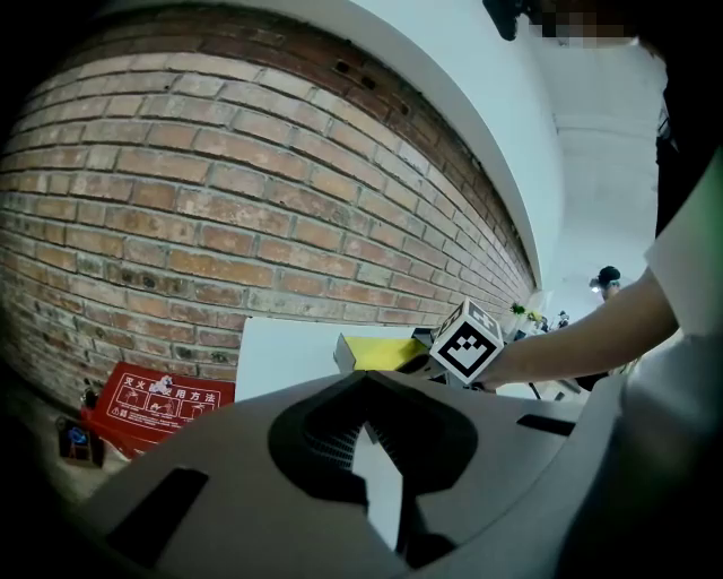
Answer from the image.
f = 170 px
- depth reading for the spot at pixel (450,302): 72.1 centimetres
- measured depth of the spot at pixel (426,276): 57.6 centimetres
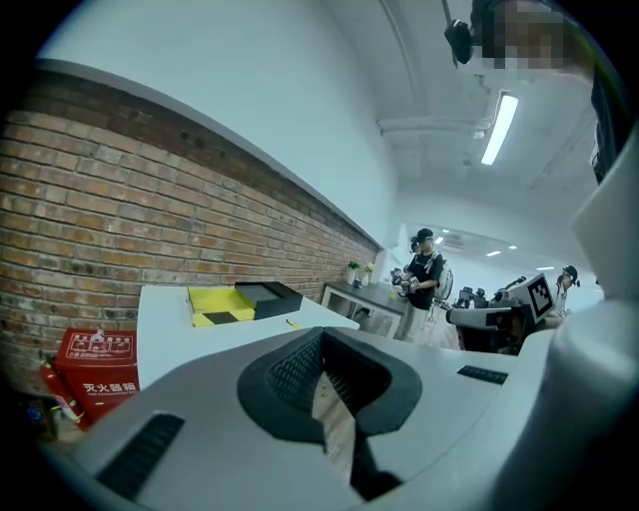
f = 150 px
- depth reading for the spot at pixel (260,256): 85.4 centimetres
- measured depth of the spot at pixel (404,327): 160.0 centimetres
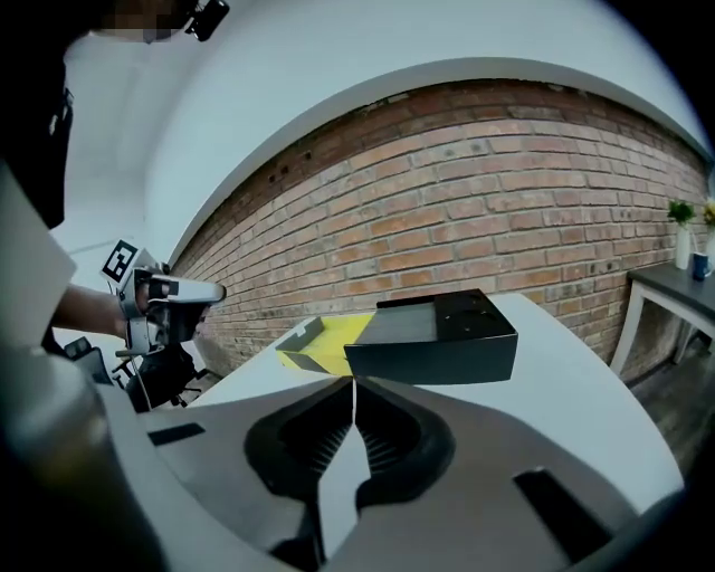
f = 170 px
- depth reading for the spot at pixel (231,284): 88.5 centimetres
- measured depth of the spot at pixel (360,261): 56.6 centimetres
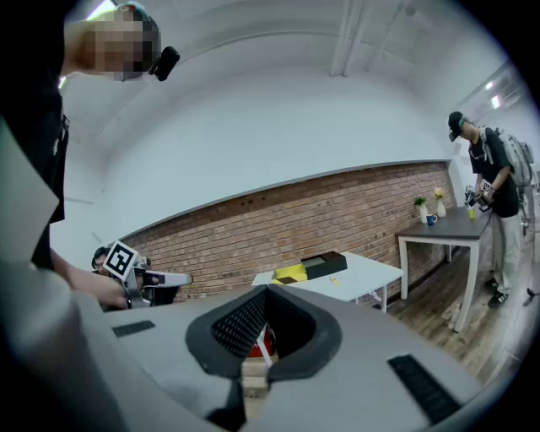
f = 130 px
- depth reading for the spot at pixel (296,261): 101.4 centimetres
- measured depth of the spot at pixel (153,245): 114.1 centimetres
